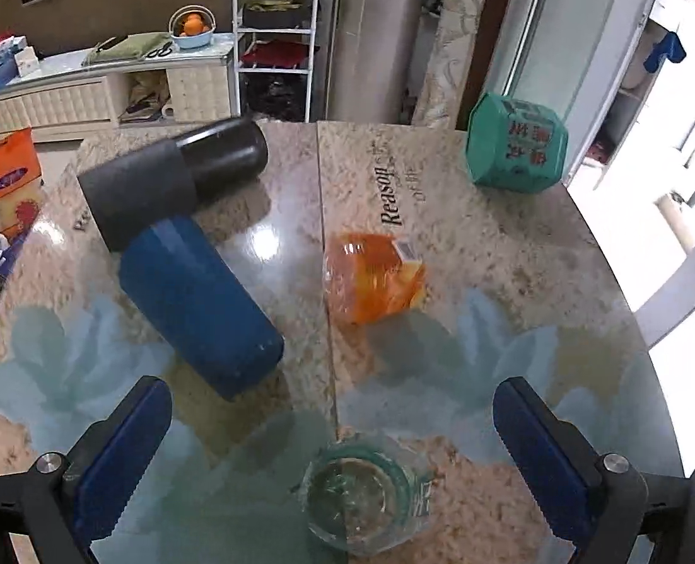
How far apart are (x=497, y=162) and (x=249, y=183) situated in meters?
0.257

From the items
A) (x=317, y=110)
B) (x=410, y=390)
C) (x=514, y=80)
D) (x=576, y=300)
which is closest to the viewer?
(x=410, y=390)

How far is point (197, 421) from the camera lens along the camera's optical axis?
0.785 ft

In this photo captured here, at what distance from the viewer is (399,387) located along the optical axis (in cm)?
27.2

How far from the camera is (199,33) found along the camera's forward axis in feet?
4.181

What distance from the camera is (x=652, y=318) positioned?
588 millimetres

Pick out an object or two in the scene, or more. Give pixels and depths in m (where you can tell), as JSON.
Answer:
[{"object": "clear glass cup", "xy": [369, 500]}, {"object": "orange packet", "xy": [372, 280], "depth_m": 0.254}, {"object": "dark blue cylinder", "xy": [202, 308], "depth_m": 0.224}, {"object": "black-and-grey cylinder", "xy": [173, 179], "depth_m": 0.293}, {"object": "green carton", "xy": [517, 144], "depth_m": 0.354}]

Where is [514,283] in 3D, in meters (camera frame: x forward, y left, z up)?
(0.341, -0.157, -0.003)

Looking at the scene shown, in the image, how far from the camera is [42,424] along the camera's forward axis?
0.211 metres

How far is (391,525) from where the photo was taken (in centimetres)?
21.2

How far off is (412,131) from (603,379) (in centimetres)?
37.0

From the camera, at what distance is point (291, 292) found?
1.019ft

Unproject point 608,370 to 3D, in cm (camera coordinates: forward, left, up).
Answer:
(29.4, -24.3, -8.4)

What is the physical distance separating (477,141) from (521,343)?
0.243 meters

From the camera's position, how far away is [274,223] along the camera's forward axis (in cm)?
35.3

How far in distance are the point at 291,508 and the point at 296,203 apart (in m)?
0.272

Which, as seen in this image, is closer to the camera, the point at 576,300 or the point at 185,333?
the point at 185,333

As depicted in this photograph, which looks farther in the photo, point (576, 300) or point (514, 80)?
point (514, 80)
